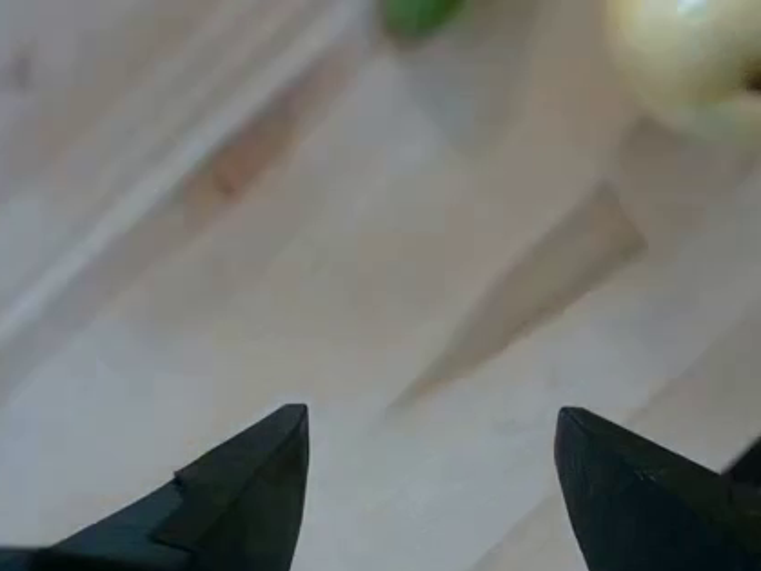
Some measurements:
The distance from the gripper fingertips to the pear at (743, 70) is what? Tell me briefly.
The straight-line distance between the gripper tips and the pear at (743, 70) is 11.0 centimeters.
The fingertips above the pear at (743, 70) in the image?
No.
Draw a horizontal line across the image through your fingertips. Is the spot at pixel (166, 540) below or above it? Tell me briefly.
In the image, the spot at pixel (166, 540) is below the fingertips.
